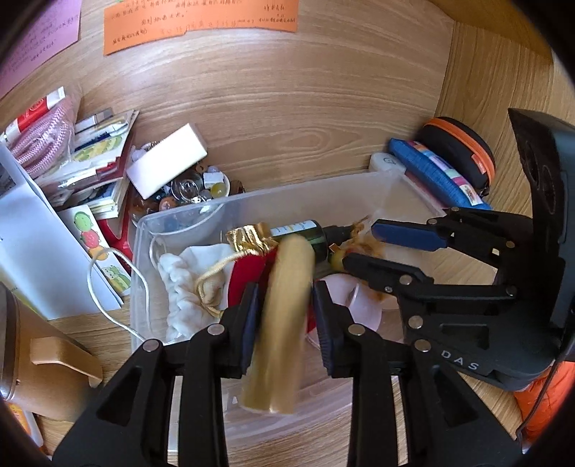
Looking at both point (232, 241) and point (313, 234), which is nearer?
point (232, 241)

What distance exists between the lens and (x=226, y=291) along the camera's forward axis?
0.136m

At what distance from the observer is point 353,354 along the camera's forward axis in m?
0.069

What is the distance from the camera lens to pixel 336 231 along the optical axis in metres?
0.205

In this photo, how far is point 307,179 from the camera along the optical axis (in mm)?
331

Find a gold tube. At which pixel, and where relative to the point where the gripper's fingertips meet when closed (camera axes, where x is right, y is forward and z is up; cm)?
(284,323), offset (-0.1, -3.8, -0.5)

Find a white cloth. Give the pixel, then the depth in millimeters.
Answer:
[179, 288], 128 millimeters

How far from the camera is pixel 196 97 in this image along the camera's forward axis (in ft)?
0.623

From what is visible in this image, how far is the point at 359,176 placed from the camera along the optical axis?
0.659 feet

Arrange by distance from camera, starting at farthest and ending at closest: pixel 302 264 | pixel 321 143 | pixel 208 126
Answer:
1. pixel 321 143
2. pixel 208 126
3. pixel 302 264

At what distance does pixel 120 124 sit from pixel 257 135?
165 mm

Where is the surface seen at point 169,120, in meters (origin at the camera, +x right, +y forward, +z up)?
(-0.129, 0.193, 0.123)

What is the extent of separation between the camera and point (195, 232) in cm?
17.5

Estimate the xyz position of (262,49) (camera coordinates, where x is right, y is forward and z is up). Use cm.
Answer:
(-2.7, 17.7, 19.9)

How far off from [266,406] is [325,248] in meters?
0.138

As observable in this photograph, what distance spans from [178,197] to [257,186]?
13.7 cm

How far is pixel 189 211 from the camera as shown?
0.159 meters

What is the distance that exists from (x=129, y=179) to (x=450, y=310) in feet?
0.821

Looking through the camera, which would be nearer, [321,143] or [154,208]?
[154,208]

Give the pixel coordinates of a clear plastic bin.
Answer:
(186, 218)
